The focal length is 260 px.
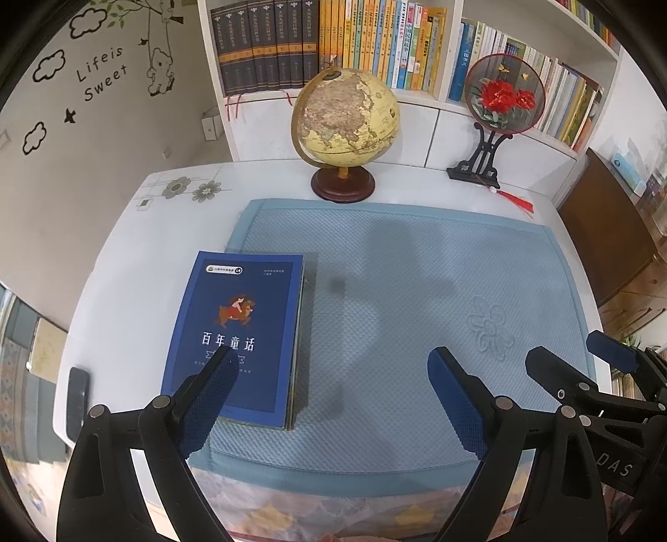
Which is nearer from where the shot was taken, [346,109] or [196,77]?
[346,109]

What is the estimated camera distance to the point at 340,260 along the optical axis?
0.41 m

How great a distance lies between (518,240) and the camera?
436 millimetres

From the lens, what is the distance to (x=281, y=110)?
46.8 centimetres

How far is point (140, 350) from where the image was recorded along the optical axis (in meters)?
0.32

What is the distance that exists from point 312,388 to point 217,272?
19.7 centimetres

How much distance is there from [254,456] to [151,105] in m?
2.16

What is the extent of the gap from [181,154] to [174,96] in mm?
544

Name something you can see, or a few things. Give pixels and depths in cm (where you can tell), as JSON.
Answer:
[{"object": "dark phone", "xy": [78, 394]}, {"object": "full bookshelf", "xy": [375, 46]}, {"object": "brown cabinet", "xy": [617, 234]}, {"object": "globe", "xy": [346, 113], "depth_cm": 30.8}, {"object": "black stand", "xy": [481, 161], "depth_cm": 49.1}, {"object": "light blue mat", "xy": [417, 292], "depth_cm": 37.4}]

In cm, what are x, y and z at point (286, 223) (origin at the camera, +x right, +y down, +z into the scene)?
(-7.8, -9.6, 44.8)

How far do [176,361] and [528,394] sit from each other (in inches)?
19.47

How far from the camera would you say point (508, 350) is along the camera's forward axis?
0.32 meters

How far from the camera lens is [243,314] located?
293 millimetres

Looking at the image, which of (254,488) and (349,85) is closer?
(254,488)

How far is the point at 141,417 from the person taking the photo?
55 mm

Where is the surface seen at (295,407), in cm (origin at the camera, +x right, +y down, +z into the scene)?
(-4.3, 16.1, 28.7)

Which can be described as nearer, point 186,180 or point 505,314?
point 505,314

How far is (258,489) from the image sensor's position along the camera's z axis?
22.5cm
